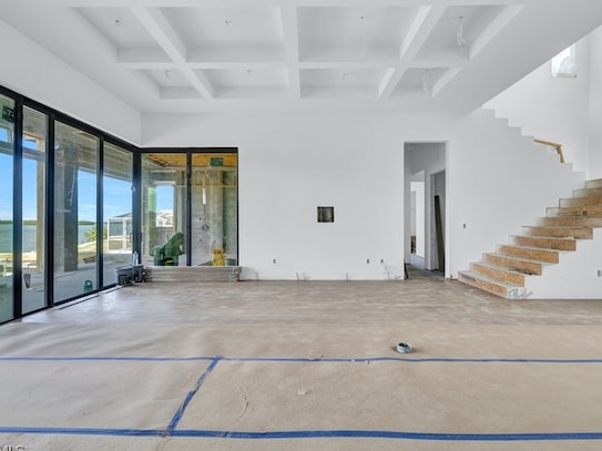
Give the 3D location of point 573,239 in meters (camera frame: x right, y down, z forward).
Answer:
(4.70, 0.25, 5.41)

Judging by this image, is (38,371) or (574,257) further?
(574,257)

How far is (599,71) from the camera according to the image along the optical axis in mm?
8329

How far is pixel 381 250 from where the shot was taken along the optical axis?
23.6 feet

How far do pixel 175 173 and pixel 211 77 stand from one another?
2527mm

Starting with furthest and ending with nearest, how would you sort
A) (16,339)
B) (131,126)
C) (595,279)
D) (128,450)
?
(131,126)
(595,279)
(16,339)
(128,450)

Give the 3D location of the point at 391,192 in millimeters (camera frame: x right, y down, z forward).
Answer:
(2073, -754, 7187)

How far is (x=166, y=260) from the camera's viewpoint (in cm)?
741

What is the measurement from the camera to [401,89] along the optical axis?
631 centimetres

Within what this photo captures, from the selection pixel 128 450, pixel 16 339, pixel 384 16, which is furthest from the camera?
pixel 384 16

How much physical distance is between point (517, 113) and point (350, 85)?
509 cm

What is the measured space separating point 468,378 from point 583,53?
34.9 feet

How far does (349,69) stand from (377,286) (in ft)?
13.7

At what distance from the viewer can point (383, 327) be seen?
12.3 ft

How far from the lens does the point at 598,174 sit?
8.43 meters

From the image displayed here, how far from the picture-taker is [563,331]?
11.7ft

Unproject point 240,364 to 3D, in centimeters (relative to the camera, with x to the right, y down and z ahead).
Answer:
(-54, 122, 277)

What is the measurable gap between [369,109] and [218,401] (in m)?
6.38

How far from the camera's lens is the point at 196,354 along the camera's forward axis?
2991mm

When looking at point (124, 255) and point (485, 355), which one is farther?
point (124, 255)

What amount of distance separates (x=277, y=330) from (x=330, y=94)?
479 cm

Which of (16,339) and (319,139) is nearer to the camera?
(16,339)

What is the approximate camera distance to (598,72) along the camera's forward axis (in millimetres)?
8352
